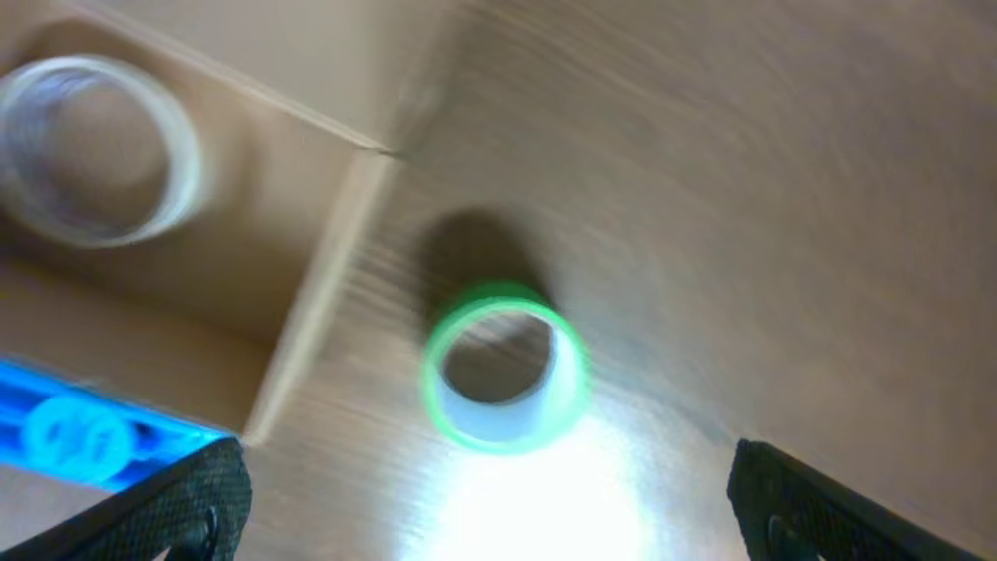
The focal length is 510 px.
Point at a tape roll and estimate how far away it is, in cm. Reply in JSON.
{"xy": [507, 427], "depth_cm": 29.9}
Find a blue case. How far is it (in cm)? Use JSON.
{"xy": [78, 437], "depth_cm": 27.5}
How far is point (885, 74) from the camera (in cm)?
31.4
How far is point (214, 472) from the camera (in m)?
0.08
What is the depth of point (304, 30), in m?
0.19
